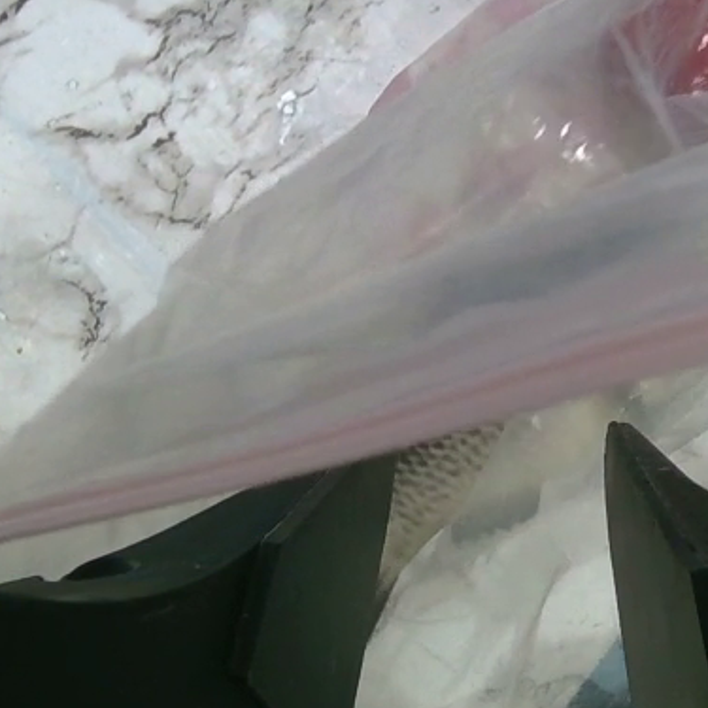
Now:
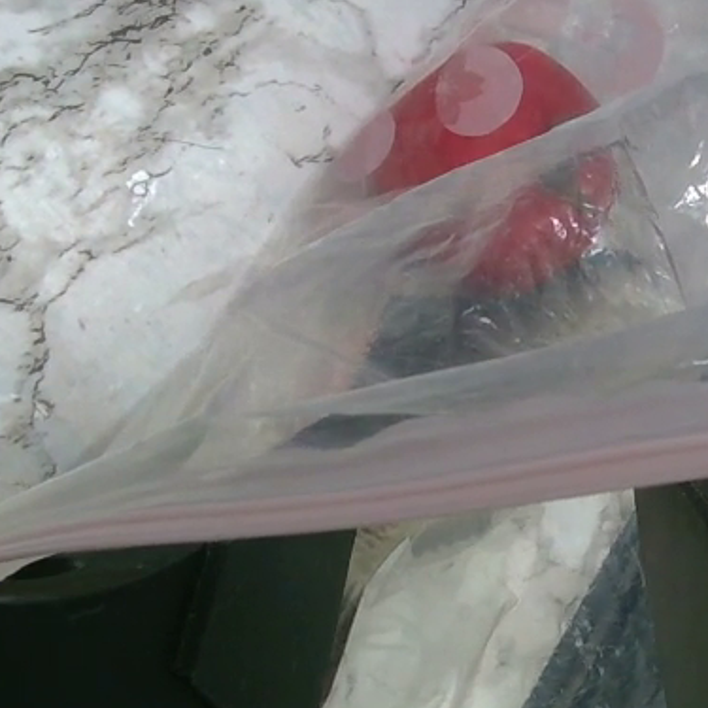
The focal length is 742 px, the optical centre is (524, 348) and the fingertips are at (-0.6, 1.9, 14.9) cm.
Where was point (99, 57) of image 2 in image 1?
out of view
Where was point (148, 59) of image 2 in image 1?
out of view
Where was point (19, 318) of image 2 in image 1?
[198, 234]
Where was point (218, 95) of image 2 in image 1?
[354, 6]
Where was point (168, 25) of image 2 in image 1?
out of view
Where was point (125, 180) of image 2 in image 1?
[275, 101]
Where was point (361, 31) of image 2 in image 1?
out of view
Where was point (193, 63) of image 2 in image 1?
out of view
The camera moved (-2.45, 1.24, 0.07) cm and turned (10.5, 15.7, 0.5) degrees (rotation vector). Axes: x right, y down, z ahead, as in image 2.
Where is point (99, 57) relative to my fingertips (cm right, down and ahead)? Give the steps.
In image 1: out of view, so can't triangulate
Estimated depth ≈ 20.4 cm
Right of the camera ≈ -11.9 cm
Down from the camera ≈ -8.1 cm
Offset = (right, down, depth) - fingertips = (-11.9, -8.1, 20.4) - (-0.6, 1.9, 14.9) = (-11.3, -10.0, 5.5) cm
Between the fingers? no
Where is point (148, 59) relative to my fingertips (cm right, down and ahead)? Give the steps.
In image 1: out of view, so can't triangulate
Estimated depth ≈ 21.3 cm
Right of the camera = (x - centre x) × depth / focal length = (148 - 524) × 21.3 / 742 = -10.8 cm
Down from the camera = (y - centre y) × depth / focal length = (59 - 348) × 21.3 / 742 = -8.3 cm
Offset = (right, down, depth) - fingertips = (-10.8, -8.3, 21.3) - (-0.6, 1.9, 14.9) = (-10.2, -10.2, 6.4) cm
Between the fingers? no
